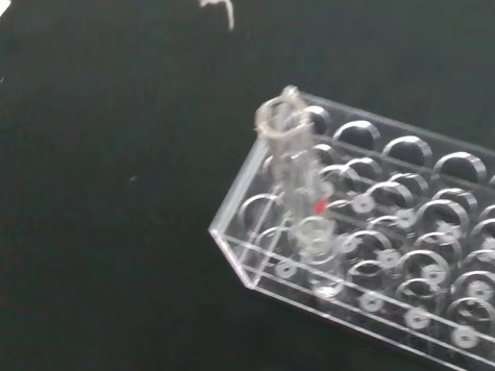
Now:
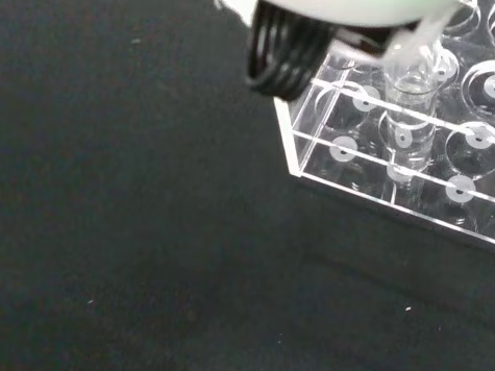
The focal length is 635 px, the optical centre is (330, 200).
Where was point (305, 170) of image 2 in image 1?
[257, 285]
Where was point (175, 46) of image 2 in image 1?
[167, 178]
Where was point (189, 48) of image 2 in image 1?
[177, 180]
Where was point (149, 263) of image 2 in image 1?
[140, 357]
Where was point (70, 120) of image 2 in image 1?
[87, 241]
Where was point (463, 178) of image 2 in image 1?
[376, 291]
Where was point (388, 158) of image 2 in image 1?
[320, 274]
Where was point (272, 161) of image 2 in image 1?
[234, 274]
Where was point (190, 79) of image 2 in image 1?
[176, 206]
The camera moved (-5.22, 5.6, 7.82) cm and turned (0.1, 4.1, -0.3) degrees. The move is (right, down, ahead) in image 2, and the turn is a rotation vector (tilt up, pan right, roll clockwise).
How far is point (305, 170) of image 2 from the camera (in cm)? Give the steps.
Match in image 1: (257, 285)
Lens distortion: small
Corrected for the turn = (257, 285) rotated by (-0.1, -4.1, 0.3) degrees = (210, 287)
Disparity in y = 287 - 170 = 117 px
Pixels from centre = 287 - 200 = 87 px
Depth = (focal length * move down - pixels from centre * move ahead) / disparity = (635 * 5.6 - 87 * 7.82) / 117 = (3556 - 680.34) / 117 = 2875.66 / 117 = 24.6 cm
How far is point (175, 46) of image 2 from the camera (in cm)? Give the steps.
Match in image 1: (167, 178)
Lens distortion: small
Corrected for the turn = (167, 178) rotated by (-0.1, -4.1, 0.3) degrees = (118, 178)
Disparity in y = 178 - 46 = 132 px
Pixels from centre = 178 - 200 = -22 px
Depth = (focal length * move down - pixels from centre * move ahead) / disparity = (635 * 5.6 - (-22) * 7.82) / 132 = (3556 - (-172.04)) / 132 = 3728.04 / 132 = 28.2 cm
